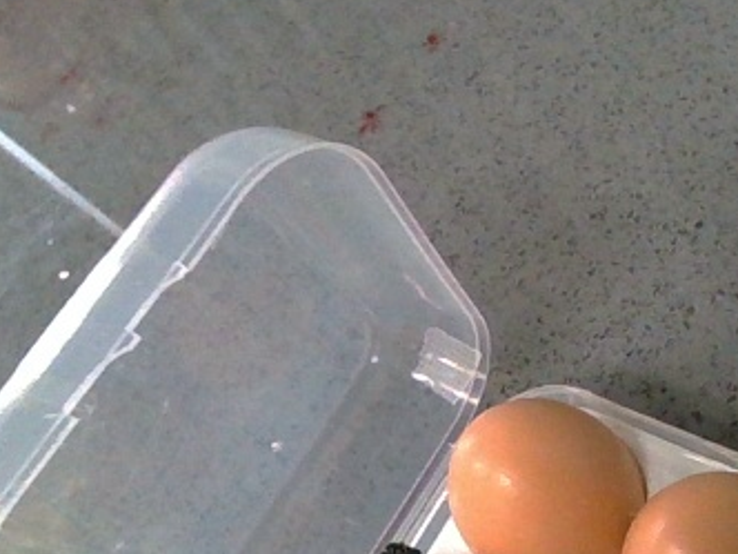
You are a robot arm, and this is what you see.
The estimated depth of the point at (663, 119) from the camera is 28.6 centimetres.
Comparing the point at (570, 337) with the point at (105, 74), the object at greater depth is the point at (105, 74).
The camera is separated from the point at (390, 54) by 38.9 centimetres.
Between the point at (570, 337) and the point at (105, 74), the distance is 36.2 centimetres.
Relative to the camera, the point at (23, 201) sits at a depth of 49.1 centimetres.
